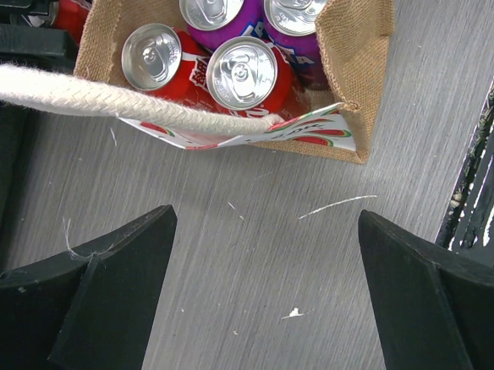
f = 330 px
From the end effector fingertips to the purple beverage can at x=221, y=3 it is 17.6 centimeters.
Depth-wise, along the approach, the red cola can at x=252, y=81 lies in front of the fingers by 11.7 centimeters.
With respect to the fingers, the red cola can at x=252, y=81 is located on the left.
